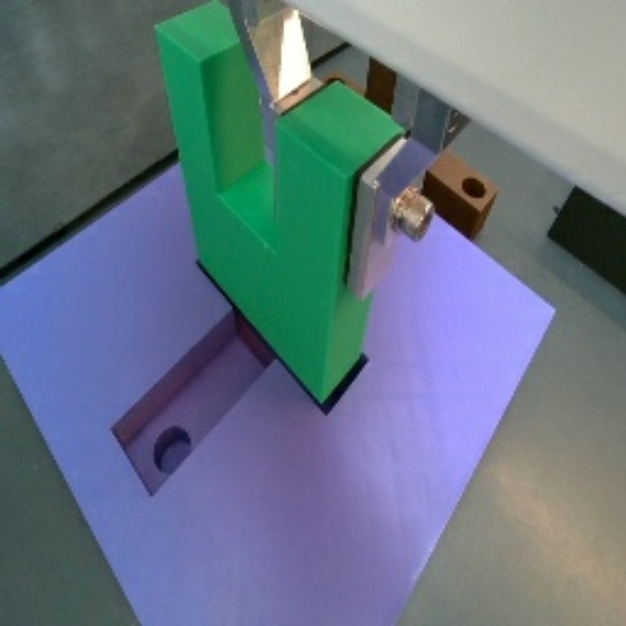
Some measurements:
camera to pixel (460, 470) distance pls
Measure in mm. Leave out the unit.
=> 176
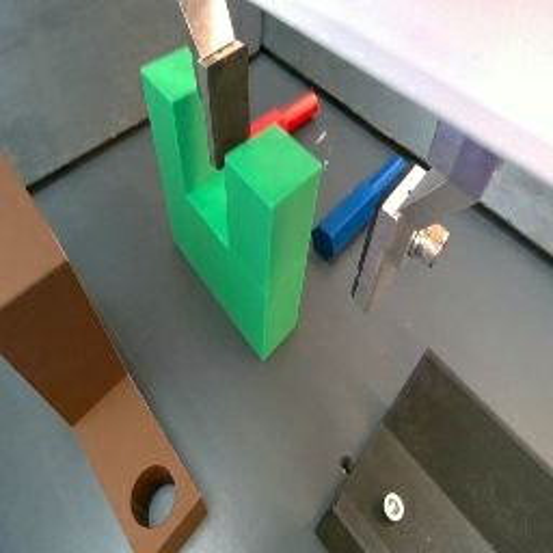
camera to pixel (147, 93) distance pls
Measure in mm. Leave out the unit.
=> 176
